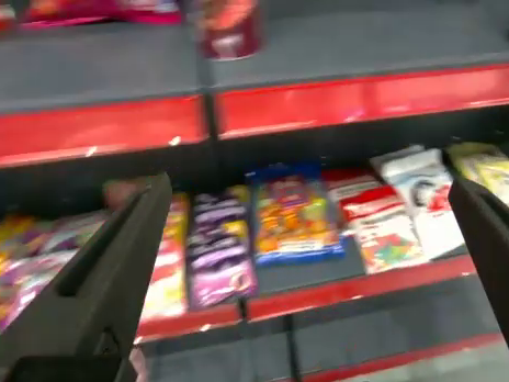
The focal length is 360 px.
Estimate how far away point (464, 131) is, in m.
0.87
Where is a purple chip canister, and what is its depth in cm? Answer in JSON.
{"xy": [228, 26], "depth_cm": 32.6}
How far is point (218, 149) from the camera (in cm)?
73.1
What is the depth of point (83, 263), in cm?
8.4
